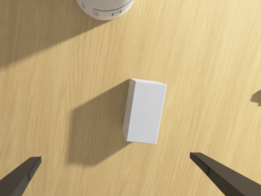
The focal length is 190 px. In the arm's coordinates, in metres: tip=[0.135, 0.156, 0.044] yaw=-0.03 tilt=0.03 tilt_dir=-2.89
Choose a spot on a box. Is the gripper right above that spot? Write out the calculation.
Box: pixel (143, 110)
Going straight down, the gripper lands at: (110, 113)
Offset right in the image ≈ 0.032 m
Offset up in the image ≈ 0.011 m
Image right, in the arm's axes = (cos(yaw), sin(yaw)) = (cos(-0.03), sin(-0.03)) = (1.000, -0.030)
Image up, in the arm's axes = (-sin(yaw), cos(yaw)) = (0.030, 1.000)
Move = offset right × image right + offset up × image up = 0.032 × (1.000, -0.030) + 0.011 × (0.030, 1.000) = (0.032, 0.010) m
New position = tip + move = (0.135, 0.156) + (0.032, 0.010) = (0.167, 0.166) m
Distance to move = √(0.032² + 0.010²) = 0.034 m
Lined up (within 0.02 m)? 0.034 ≥ 0.02, so no
